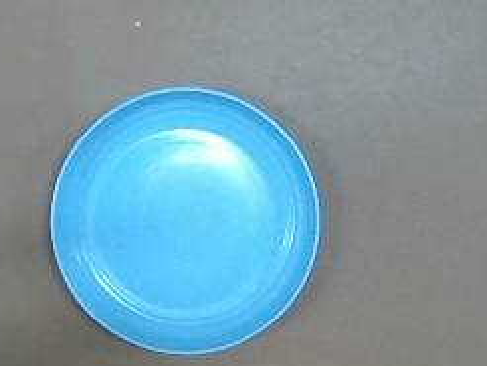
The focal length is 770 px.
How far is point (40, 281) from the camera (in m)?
0.592
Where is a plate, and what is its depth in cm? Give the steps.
Location: (183, 214)
Endpoints: (52, 220), (319, 220)
Size in the image = 319 - 52 = 267 px
Real size ≈ 19.8 cm
Distance from the camera = focal length × real size / size in the image = 770 × 19.8 / 267 = 57.1 cm
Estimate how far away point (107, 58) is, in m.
0.579
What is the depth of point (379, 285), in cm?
59.0
